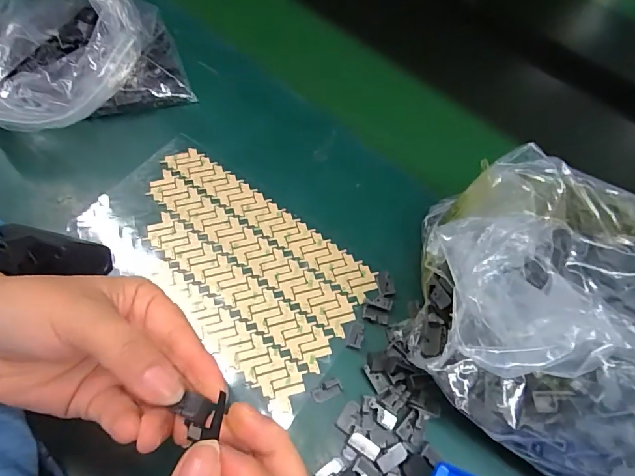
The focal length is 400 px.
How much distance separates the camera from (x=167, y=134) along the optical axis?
39.9 cm

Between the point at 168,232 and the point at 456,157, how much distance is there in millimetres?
318

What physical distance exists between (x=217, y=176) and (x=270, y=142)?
0.229ft

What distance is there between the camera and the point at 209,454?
5.50 inches

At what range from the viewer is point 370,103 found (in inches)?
17.90

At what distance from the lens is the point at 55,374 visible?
0.594ft

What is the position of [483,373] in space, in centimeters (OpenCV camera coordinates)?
(9.5, 7.8, 23.5)

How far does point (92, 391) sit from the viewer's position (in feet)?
0.61

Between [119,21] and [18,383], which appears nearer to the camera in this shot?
[18,383]

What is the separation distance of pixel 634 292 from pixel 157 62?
45.0cm

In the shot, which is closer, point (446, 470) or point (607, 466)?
point (607, 466)

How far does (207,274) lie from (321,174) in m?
0.15

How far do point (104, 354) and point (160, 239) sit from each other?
18.9cm

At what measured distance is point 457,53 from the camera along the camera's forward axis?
3.319ft

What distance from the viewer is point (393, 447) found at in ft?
0.90

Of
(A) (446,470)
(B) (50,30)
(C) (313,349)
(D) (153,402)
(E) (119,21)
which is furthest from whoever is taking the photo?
(B) (50,30)

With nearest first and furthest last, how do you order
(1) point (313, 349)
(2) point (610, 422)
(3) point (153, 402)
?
(3) point (153, 402)
(2) point (610, 422)
(1) point (313, 349)

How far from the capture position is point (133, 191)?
0.36 metres

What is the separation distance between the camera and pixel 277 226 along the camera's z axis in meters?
0.36

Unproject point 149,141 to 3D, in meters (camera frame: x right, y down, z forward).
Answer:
(-0.167, -0.095, 0.389)

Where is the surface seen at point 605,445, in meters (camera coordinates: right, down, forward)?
(0.144, 0.104, 0.206)

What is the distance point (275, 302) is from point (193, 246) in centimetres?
8.7

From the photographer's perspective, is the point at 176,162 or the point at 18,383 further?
the point at 176,162
